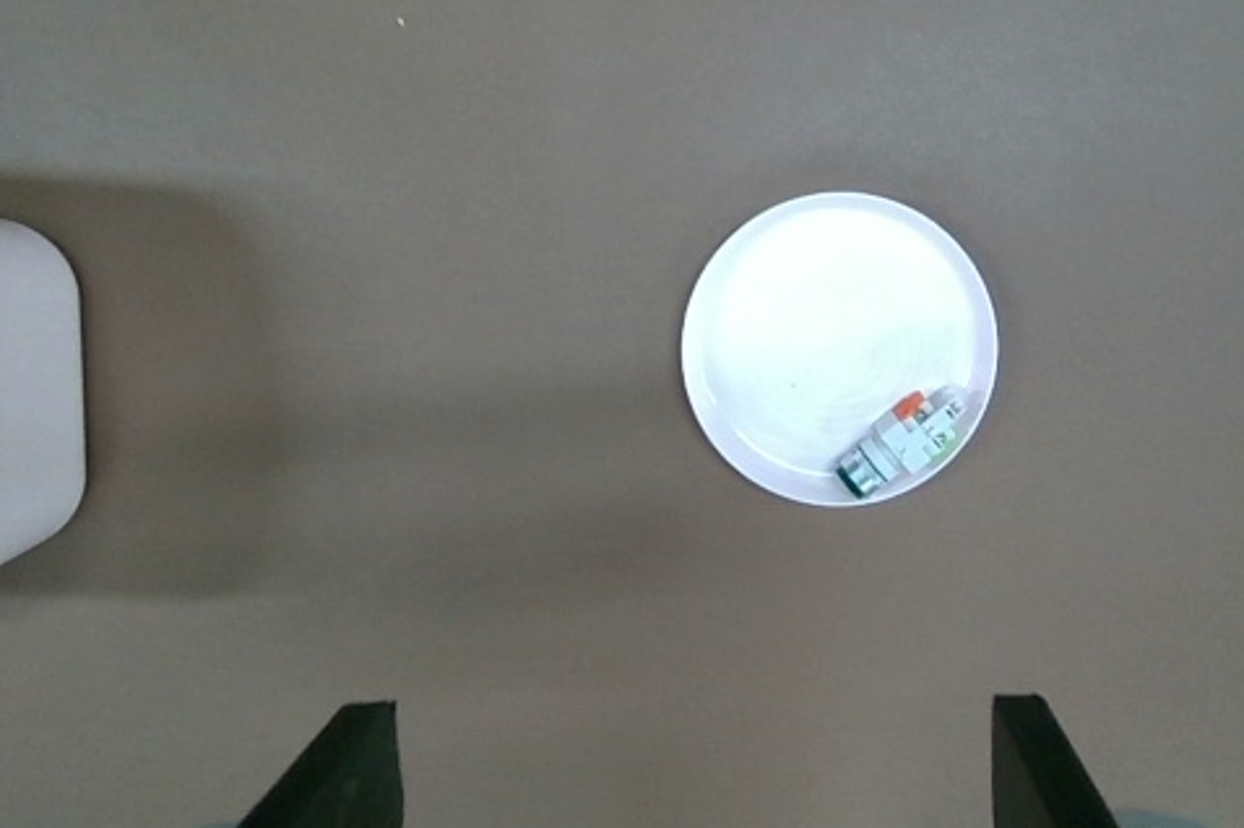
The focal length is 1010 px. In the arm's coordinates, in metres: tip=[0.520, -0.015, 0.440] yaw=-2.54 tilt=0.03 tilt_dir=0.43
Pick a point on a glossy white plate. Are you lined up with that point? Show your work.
Glossy white plate: at (795, 347)
Where the gripper would land: (759, 368)
Gap right in the image ~ 0.021 m
Gap up in the image ~ 0.012 m
Image right, in the arm's axes = (cos(yaw), sin(yaw)) = (cos(-2.54), sin(-2.54)) = (-0.824, -0.566)
Image up, in the arm's axes = (-sin(yaw), cos(yaw)) = (0.566, -0.824)
Move = gap right * image right + gap up * image up = 0.021 * (-0.824, -0.566) + 0.012 * (0.566, -0.824) = (-0.011, -0.022) m
New position = tip + move = (0.520, -0.015) + (-0.011, -0.022) = (0.509, -0.037) m
Distance to move = sqrt((-0.011)**2 + (-0.022)**2) = 0.025 m
Lined up (within 0.02 m)? 0.025 >= 0.02, so no
